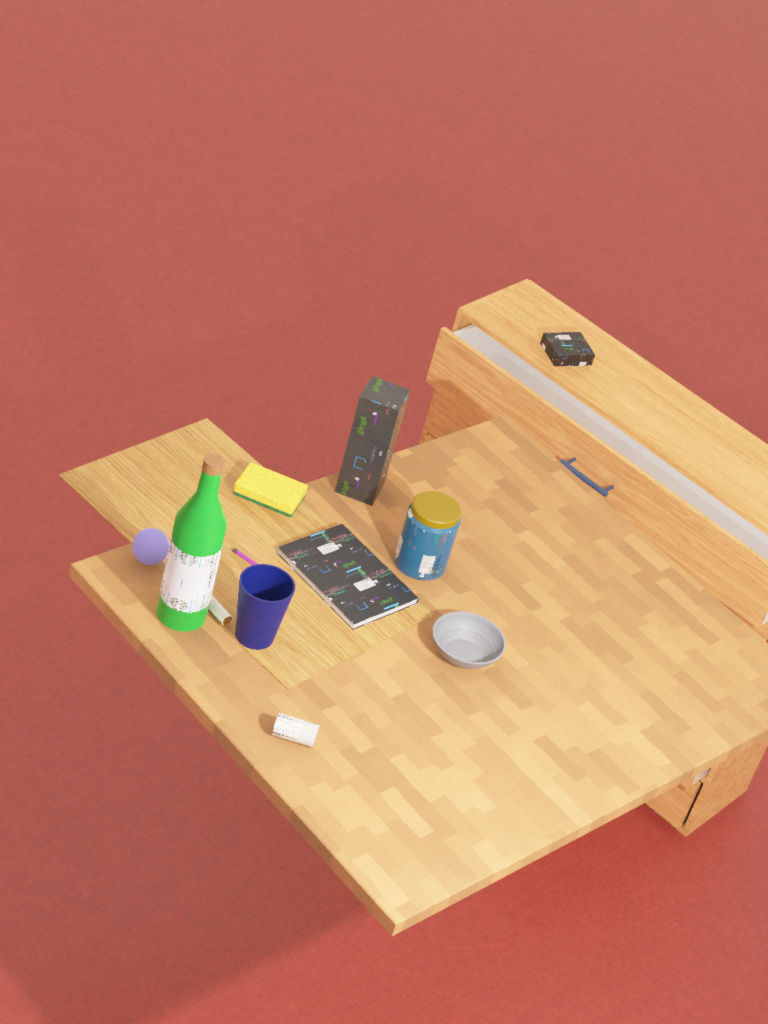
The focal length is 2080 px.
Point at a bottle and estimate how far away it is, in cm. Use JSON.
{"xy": [194, 553], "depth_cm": 300.9}
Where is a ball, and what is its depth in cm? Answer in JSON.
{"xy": [150, 546], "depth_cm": 316.6}
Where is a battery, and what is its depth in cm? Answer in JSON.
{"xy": [219, 611], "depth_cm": 313.3}
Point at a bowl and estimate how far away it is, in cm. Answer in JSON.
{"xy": [468, 640], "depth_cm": 322.9}
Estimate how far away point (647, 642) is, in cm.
332.6
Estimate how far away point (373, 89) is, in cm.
640.5
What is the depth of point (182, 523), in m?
3.00
